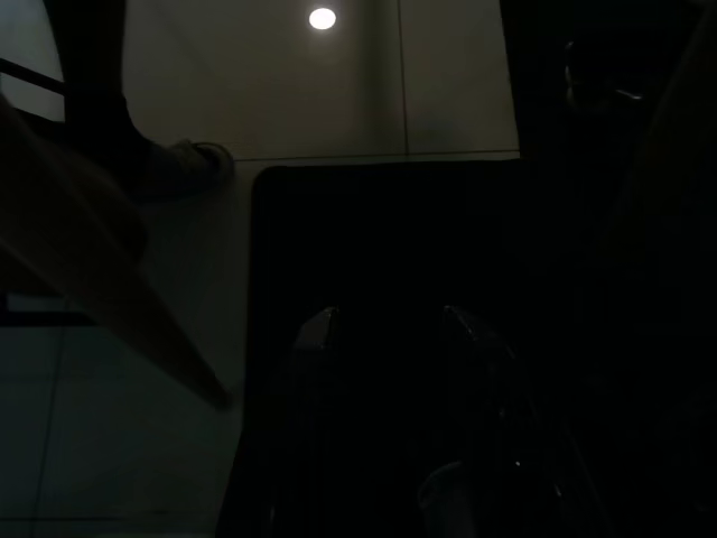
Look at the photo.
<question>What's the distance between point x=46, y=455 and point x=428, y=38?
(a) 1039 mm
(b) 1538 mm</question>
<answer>a</answer>
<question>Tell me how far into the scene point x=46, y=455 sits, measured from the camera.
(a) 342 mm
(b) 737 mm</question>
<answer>b</answer>
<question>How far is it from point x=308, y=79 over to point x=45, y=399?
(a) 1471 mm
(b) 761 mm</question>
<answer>b</answer>
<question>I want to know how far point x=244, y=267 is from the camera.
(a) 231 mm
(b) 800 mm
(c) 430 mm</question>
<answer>b</answer>
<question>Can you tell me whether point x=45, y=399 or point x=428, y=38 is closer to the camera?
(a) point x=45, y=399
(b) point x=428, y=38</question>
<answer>a</answer>
